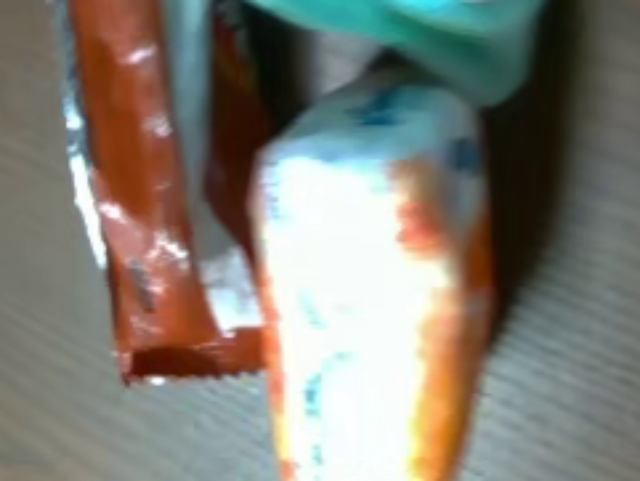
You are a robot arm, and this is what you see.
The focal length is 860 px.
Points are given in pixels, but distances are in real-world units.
### How far apart, point to point, are the spot at (27, 415) and the spot at (123, 62)?
~14.0cm

### Of the spot at (346, 150) and the spot at (27, 415), which lies nearer to the camera?
the spot at (346, 150)

### By what amount is the spot at (593, 43) deeper than the spot at (428, 341)?
Depth difference is 2.3cm.

### what depth is the spot at (123, 62) at
Close to 15.1cm.

### Depth estimate for the spot at (596, 384), please.
That's 18.4cm.

### Depth of the spot at (620, 14) from the viewer?
It's roughly 15.3cm from the lens.

### In the actual world, the spot at (596, 384) is how far from the spot at (428, 341)?
My estimate is 6.8cm.

